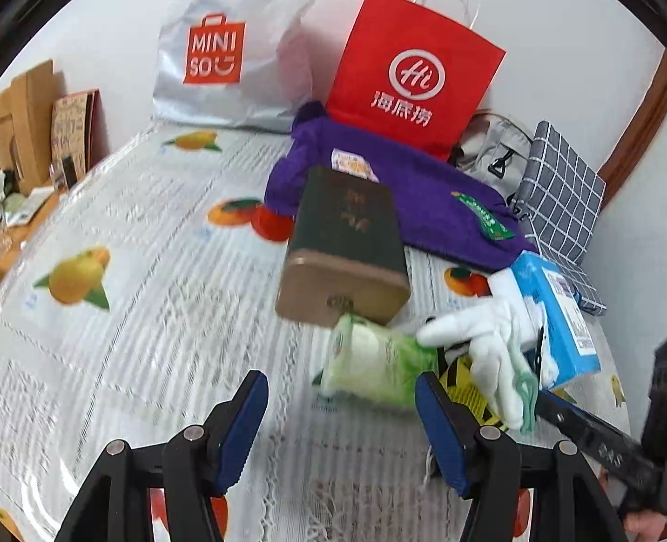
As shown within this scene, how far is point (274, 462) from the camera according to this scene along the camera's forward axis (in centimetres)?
13.5

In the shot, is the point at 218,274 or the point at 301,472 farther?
the point at 218,274

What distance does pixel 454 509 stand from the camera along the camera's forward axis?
13.4cm

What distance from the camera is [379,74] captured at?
35.5 cm

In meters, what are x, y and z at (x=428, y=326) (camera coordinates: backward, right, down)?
(-0.187, 0.066, 0.037)

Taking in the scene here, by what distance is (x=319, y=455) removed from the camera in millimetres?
144

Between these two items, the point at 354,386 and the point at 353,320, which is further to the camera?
the point at 353,320

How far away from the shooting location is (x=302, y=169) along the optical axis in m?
0.263

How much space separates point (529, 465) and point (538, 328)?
8.46 inches

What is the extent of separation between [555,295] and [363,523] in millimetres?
289

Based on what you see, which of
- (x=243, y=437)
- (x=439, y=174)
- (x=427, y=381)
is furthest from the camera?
(x=439, y=174)

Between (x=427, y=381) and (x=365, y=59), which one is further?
(x=365, y=59)

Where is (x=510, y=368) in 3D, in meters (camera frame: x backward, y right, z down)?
(-0.160, 0.121, 0.064)

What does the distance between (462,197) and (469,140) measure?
0.427 feet

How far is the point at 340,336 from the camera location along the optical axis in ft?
0.571

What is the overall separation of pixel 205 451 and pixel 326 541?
11.5 cm

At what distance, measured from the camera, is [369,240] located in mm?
187

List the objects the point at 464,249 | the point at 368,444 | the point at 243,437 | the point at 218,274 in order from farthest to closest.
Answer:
1. the point at 464,249
2. the point at 218,274
3. the point at 368,444
4. the point at 243,437

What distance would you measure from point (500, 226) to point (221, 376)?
1.348 feet

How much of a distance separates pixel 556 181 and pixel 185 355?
1.909 feet

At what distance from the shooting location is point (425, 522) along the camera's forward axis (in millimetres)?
125

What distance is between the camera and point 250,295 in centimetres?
20.5

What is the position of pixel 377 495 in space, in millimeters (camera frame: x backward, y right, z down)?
(-134, 27, 136)
